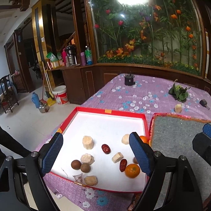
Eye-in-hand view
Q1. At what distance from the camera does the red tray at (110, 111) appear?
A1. 36 cm.

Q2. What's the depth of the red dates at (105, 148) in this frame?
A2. 23 cm.

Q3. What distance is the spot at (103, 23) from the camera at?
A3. 116 cm.

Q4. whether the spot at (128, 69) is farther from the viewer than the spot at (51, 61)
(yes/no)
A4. No.

